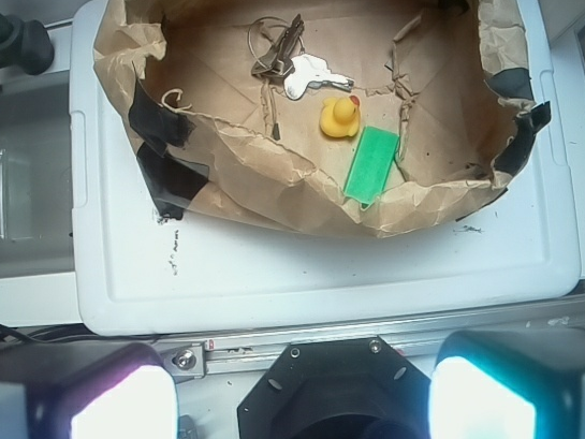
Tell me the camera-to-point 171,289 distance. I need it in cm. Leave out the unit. 27.8
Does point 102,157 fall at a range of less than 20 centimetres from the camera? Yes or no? No
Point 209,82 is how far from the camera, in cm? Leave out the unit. 29.3
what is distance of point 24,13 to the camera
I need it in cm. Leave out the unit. 30.7
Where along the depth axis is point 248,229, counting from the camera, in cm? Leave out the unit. 28.1
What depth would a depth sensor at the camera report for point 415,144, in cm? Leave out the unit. 28.2
